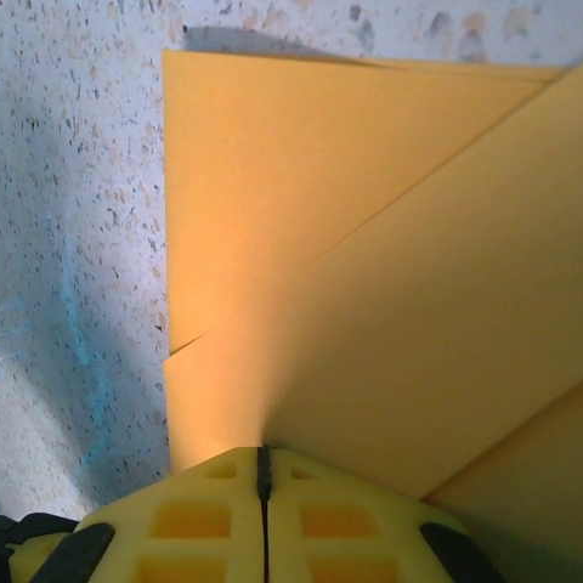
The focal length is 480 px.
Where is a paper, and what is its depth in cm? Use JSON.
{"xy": [391, 361], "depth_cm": 6.7}
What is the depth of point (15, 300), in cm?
20.2
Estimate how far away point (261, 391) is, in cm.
8.9
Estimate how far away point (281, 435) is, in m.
0.09
